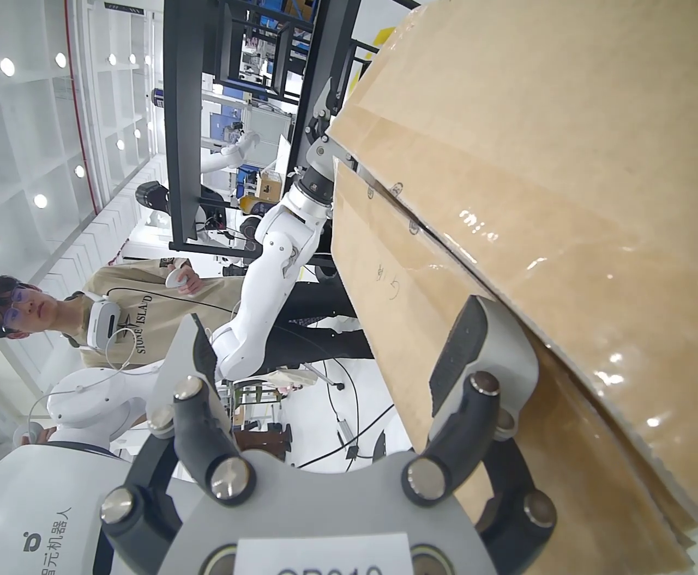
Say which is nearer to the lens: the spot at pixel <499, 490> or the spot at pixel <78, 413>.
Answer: Of the spot at pixel <499, 490> and the spot at pixel <78, 413>, the lower depth value goes to the spot at pixel <499, 490>.
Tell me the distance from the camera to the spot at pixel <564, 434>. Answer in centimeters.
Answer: The depth of the spot at pixel <564, 434> is 7.5 centimeters.
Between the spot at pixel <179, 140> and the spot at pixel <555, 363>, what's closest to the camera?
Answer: Of the spot at pixel <179, 140> and the spot at pixel <555, 363>, the lower depth value goes to the spot at pixel <555, 363>.
